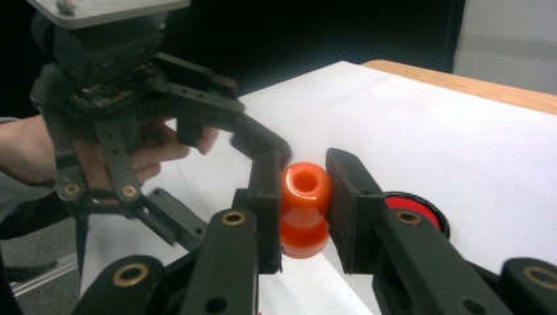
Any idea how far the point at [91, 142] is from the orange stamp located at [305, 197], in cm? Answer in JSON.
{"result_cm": 12.1}

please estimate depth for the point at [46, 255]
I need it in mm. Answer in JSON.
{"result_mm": 1197}

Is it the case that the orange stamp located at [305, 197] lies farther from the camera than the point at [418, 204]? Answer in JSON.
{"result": false}

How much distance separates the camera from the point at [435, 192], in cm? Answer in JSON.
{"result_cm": 25.4}

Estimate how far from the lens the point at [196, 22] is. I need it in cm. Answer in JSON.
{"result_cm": 60.7}

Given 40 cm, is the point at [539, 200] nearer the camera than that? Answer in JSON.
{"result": true}

